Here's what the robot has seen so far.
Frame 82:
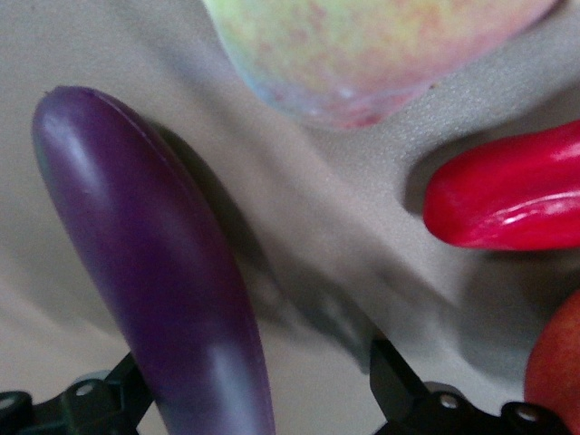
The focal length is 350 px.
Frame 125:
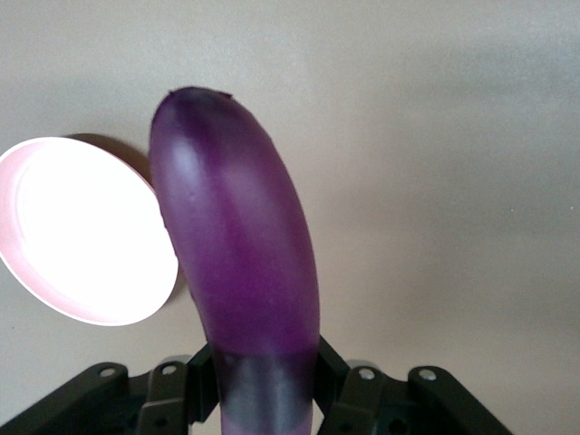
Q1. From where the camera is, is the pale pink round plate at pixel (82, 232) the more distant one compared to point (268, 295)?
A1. Yes

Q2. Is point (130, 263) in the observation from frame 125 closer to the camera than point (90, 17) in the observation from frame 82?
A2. No

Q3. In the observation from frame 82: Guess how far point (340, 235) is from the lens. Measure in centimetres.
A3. Approximately 12.2 centimeters

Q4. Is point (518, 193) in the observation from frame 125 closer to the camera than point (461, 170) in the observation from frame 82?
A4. No

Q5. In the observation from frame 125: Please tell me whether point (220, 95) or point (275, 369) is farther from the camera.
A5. Point (275, 369)

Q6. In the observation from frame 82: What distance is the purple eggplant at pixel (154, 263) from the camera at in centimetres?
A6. Approximately 9.9 centimeters

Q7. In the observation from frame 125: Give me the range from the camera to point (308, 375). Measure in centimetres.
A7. Approximately 12.3 centimeters

